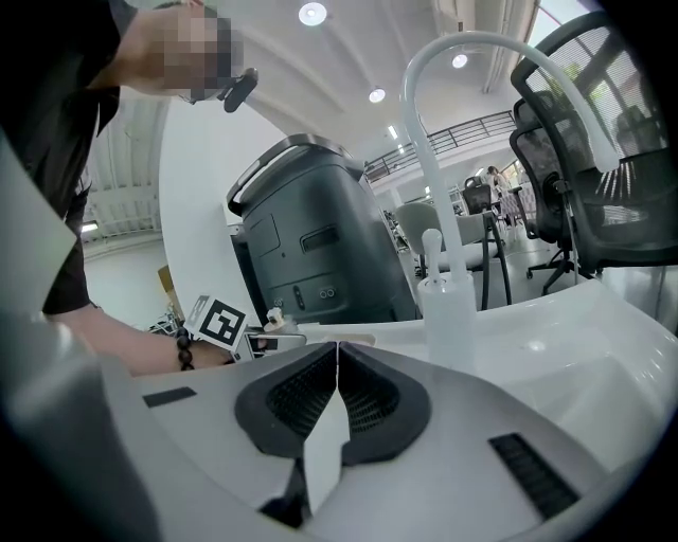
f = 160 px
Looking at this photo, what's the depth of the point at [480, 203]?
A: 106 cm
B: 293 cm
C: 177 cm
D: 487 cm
C
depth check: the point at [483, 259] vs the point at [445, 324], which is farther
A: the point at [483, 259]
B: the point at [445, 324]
A
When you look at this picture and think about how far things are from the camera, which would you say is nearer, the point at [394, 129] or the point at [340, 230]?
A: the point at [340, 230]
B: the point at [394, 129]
A
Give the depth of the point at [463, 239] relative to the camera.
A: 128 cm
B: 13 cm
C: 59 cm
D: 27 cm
C
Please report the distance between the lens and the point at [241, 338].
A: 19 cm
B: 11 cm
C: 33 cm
A
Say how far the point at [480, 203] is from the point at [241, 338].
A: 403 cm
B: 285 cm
B
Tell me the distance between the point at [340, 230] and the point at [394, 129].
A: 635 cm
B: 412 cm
A
